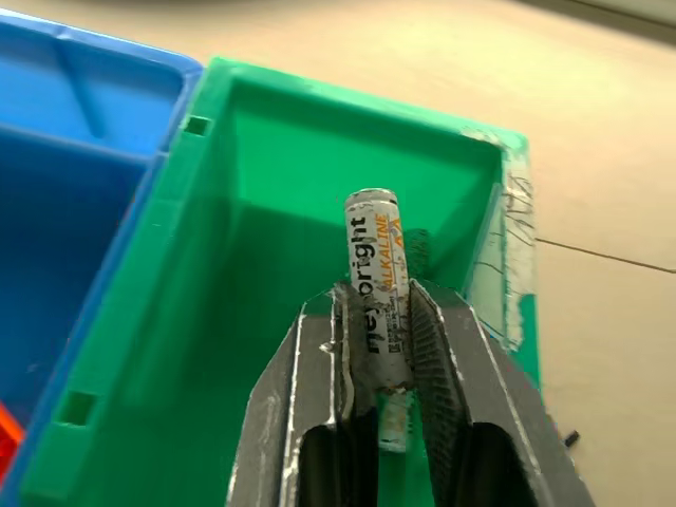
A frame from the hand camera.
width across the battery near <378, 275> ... 11 mm
